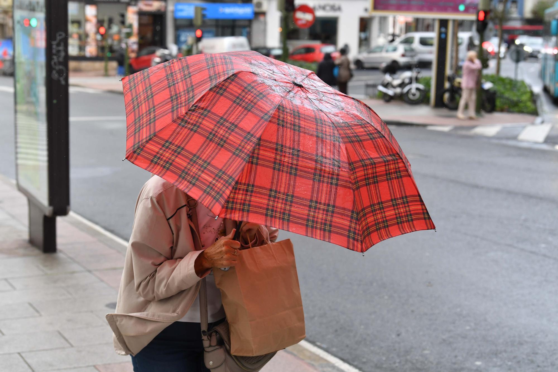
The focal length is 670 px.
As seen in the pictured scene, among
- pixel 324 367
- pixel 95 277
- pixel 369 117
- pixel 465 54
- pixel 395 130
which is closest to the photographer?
pixel 369 117

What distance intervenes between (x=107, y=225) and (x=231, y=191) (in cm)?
571

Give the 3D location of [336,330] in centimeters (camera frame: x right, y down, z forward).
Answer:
(41, 103, 481)

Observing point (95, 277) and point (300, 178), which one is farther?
point (95, 277)

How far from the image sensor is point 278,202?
2.12 metres

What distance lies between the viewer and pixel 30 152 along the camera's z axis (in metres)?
6.00

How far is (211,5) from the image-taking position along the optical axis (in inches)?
1752

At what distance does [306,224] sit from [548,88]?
28.4m

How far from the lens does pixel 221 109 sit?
2178mm

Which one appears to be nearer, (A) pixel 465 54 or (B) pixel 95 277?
(B) pixel 95 277

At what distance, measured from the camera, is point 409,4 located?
2108cm

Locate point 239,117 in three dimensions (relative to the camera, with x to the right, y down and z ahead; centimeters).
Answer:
(-13, -22, 216)

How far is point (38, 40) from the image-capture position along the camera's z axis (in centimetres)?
564

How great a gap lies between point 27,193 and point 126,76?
4.10 meters

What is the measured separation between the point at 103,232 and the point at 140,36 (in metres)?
38.8

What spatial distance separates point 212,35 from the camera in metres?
45.5

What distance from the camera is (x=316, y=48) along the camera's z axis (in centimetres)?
3784

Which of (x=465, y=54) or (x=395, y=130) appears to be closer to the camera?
(x=395, y=130)

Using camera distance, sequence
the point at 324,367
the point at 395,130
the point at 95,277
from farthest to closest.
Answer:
the point at 395,130, the point at 95,277, the point at 324,367

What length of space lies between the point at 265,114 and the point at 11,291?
3573mm

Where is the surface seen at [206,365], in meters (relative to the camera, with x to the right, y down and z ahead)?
(-0.26, 0.63, 2.35)

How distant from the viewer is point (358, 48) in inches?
1938

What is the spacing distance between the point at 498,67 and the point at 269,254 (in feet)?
82.6
